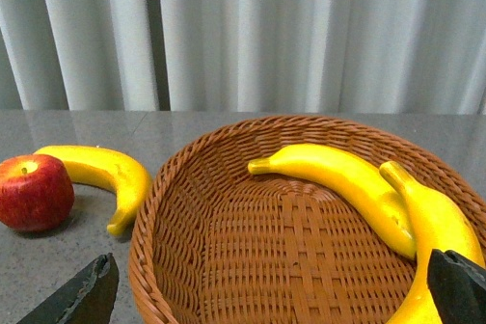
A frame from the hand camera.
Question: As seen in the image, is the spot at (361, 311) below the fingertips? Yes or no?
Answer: Yes.

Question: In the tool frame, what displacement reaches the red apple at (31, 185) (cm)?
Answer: It's 18.1 cm left, 10.4 cm down and 20.6 cm forward.

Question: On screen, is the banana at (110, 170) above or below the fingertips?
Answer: The banana at (110, 170) appears above the fingertips in the image.

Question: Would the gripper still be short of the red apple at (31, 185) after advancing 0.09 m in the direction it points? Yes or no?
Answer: yes

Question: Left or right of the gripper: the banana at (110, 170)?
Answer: The banana at (110, 170)? left.

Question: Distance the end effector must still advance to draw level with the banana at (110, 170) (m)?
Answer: About 0.266 m, forward only.

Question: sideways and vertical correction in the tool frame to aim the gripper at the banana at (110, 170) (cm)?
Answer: Aligning the claw with the banana at (110, 170) in the gripper's frame takes 13.1 cm left and 12.2 cm down.

